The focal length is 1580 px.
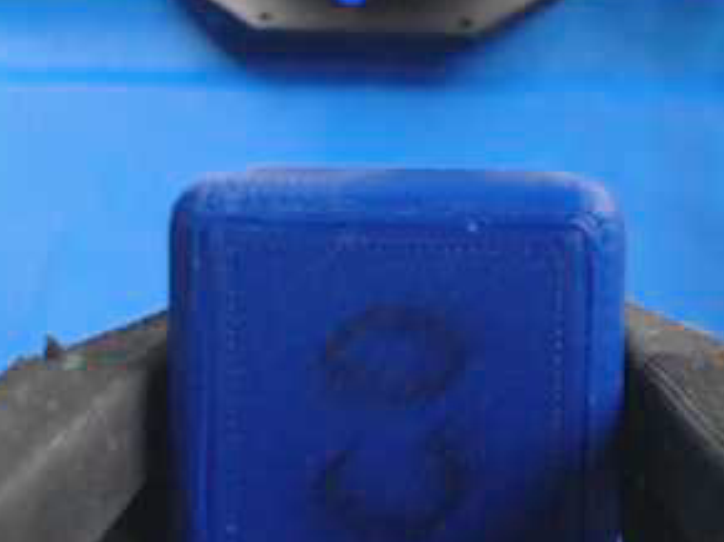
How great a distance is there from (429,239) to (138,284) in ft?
1.38

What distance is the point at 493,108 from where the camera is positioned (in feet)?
2.03

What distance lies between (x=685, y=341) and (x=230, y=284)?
1.66 inches

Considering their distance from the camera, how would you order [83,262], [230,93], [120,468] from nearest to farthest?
[120,468]
[83,262]
[230,93]

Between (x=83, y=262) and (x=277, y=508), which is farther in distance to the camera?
(x=83, y=262)

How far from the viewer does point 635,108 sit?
62.3 cm

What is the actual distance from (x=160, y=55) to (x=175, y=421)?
0.51 meters

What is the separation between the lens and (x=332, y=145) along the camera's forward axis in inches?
23.61

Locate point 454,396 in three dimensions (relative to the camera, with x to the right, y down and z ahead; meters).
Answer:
(0.008, 0.011, 0.135)

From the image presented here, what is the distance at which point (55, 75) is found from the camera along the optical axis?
0.62 m

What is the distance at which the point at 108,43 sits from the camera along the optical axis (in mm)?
635

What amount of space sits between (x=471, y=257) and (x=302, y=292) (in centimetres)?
1.5

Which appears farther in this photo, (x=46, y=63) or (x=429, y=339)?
(x=46, y=63)

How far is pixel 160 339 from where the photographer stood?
0.487ft

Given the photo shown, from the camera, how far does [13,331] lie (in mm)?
528

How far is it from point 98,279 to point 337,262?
42.1 cm

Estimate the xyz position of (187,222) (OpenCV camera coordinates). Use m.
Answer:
(-0.015, -0.004, 0.135)

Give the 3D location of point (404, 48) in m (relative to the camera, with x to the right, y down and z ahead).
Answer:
(0.017, -0.088, 0.627)

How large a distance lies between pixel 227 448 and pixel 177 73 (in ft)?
1.65

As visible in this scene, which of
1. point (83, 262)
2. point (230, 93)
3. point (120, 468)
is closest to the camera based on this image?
point (120, 468)

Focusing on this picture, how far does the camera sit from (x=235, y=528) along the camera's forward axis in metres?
0.14

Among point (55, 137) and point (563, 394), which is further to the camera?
point (55, 137)

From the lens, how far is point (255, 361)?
5.35 inches
